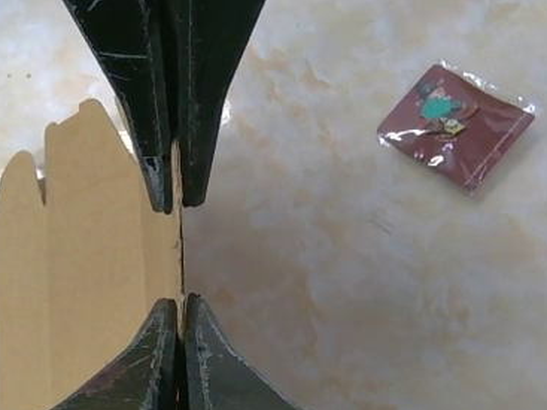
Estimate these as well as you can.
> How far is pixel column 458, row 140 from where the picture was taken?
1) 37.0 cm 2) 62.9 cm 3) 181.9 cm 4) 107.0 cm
1
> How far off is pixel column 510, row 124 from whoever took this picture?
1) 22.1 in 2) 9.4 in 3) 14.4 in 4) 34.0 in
3
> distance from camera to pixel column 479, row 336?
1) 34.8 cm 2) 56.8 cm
1
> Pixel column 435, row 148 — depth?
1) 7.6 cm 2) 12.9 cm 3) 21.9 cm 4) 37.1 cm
4
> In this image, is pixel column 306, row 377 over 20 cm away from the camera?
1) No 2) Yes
2
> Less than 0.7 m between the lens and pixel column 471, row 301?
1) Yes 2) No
1
